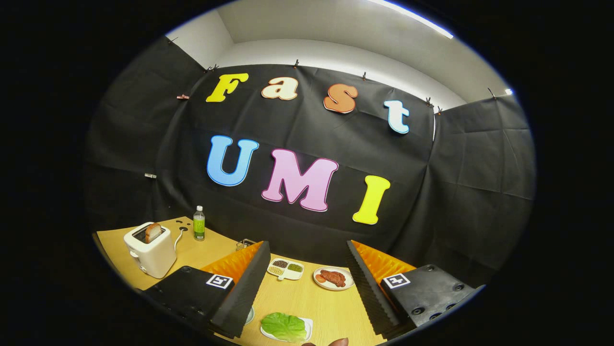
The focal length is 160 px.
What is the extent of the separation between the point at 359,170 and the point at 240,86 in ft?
3.306

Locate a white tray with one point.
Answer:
(308, 330)

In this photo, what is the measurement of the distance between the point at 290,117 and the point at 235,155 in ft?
1.285

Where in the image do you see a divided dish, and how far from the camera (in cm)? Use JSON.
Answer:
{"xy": [285, 268], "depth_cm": 59.0}

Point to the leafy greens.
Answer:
(283,327)

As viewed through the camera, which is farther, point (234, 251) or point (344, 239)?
point (344, 239)

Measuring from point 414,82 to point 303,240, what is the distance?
1.623m

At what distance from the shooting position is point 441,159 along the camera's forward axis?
0.751 metres

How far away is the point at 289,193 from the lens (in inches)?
31.27

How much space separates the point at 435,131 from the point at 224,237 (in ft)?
5.189

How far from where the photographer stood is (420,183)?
81.9cm

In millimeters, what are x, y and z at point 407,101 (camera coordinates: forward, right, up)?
(835, 686, 634)

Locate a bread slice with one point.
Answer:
(153, 231)

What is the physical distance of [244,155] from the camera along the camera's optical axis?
801 mm

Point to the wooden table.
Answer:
(312, 302)

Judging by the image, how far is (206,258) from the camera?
0.482 meters

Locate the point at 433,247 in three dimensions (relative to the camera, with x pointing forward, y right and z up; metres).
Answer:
(0.625, 0.717, -0.461)

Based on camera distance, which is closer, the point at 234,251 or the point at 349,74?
the point at 234,251

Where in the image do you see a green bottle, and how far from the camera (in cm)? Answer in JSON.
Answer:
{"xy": [198, 223], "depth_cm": 59.8}

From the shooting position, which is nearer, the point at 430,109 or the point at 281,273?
the point at 281,273

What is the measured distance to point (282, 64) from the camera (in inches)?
33.09

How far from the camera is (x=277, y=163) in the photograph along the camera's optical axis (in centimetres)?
79.8

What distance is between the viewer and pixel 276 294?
0.413m
